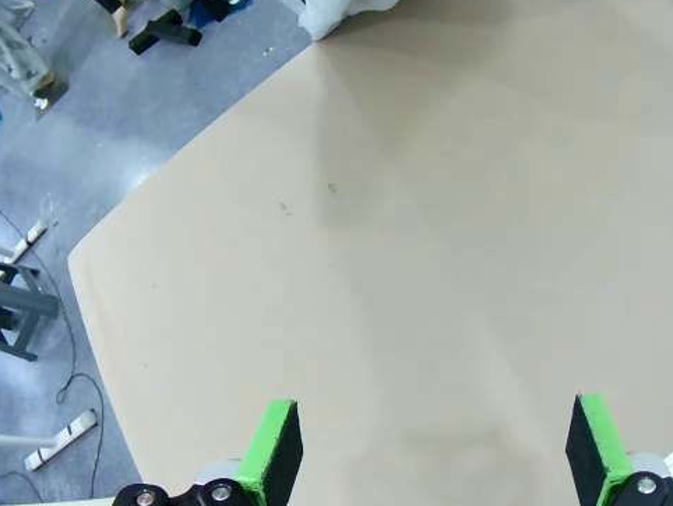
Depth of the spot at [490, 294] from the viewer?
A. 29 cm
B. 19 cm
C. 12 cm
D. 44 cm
D.
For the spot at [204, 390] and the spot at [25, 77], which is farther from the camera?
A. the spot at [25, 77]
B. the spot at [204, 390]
A.
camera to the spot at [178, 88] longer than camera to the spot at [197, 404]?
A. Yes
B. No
A.
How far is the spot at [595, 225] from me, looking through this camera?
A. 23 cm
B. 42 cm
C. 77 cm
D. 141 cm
B.
